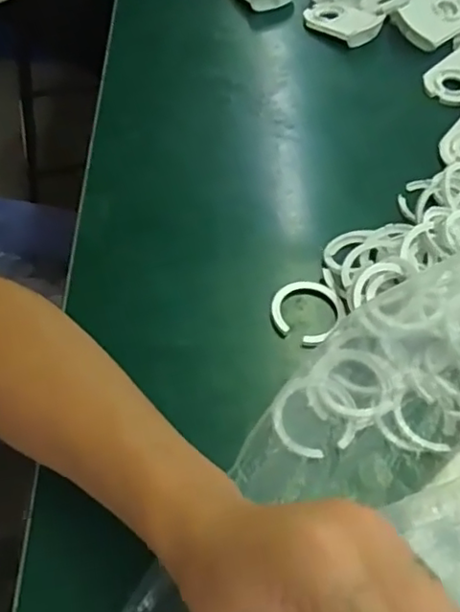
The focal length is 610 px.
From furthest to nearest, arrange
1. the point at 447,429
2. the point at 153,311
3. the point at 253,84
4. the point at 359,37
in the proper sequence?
the point at 359,37
the point at 253,84
the point at 153,311
the point at 447,429

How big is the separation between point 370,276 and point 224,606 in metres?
0.25

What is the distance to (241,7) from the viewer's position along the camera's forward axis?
677 mm

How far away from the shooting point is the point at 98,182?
505mm

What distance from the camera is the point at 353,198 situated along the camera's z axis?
1.654ft

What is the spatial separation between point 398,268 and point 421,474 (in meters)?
0.13

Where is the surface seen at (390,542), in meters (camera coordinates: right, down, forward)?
(0.056, 0.083, 0.221)

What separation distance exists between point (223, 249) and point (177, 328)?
8.1 centimetres

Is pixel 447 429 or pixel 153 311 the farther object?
pixel 153 311

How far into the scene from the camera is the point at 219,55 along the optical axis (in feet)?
2.04

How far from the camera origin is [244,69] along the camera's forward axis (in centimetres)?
61.0

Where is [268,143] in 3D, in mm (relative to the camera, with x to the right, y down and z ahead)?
(35, -147, 547)

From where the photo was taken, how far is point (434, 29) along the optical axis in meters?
0.65

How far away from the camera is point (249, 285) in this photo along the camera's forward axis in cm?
44.7

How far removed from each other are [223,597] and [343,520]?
0.05 m

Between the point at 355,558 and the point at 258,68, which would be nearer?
the point at 355,558

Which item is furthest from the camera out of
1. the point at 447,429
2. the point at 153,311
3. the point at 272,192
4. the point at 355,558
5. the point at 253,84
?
the point at 253,84

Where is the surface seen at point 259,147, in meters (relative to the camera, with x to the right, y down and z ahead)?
(0.026, -0.141, 0.541)

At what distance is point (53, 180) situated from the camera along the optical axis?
1772mm

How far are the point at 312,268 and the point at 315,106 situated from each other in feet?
0.67

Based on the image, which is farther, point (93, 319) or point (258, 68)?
point (258, 68)

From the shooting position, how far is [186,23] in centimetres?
65.5

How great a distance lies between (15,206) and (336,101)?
904 mm
